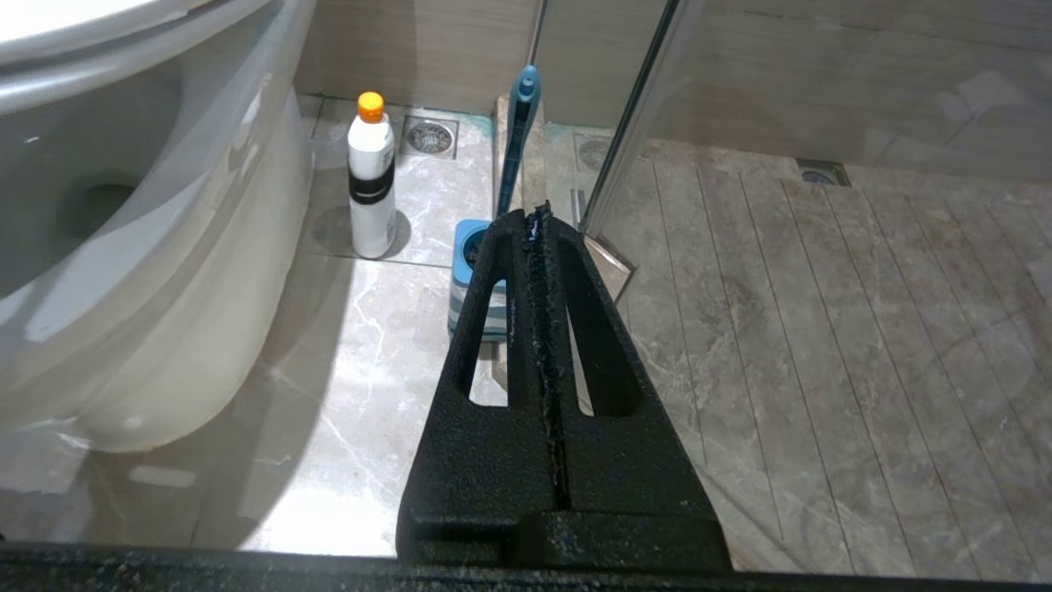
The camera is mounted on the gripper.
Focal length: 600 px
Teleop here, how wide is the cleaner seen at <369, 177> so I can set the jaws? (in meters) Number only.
0.061
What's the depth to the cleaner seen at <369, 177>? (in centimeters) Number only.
77.6
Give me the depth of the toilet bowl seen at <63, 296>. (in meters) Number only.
0.390
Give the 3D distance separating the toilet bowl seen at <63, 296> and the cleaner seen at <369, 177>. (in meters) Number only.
0.430
